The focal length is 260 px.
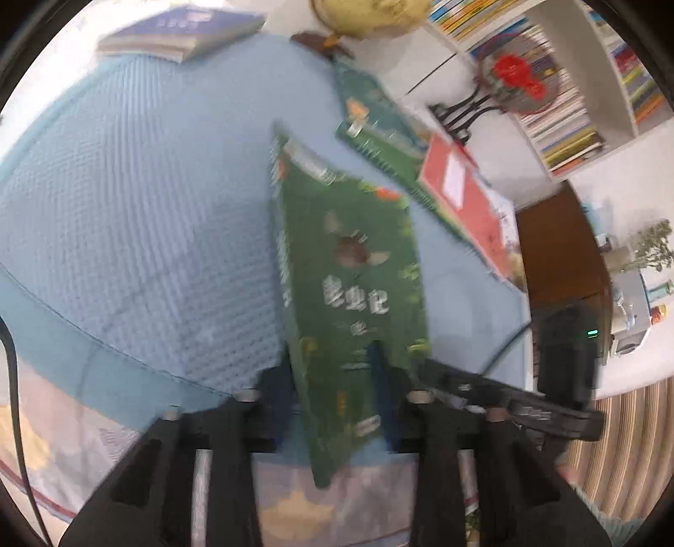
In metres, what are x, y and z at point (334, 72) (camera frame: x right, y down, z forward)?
(-0.001, -0.307, 0.292)

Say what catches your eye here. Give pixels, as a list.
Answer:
- green book [349,268]

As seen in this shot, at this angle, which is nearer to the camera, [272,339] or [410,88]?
[272,339]

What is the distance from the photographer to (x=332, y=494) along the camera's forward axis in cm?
13.8

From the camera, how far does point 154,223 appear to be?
0.411 feet

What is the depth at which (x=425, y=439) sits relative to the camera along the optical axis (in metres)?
0.062

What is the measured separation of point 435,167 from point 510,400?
30.2 cm

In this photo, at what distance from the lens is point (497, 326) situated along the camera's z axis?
332 millimetres

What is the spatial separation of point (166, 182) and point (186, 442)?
149mm

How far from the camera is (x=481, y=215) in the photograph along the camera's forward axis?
36.9cm

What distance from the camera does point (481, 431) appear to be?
0.063 m

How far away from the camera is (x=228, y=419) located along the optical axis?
69mm

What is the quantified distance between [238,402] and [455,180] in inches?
15.30

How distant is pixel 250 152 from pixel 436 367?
21.7cm

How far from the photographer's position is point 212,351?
129mm

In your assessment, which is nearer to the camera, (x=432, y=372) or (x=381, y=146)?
(x=432, y=372)

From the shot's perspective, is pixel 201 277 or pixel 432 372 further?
pixel 432 372

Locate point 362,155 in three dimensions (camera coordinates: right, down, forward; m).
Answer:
(0.030, -0.133, 0.253)
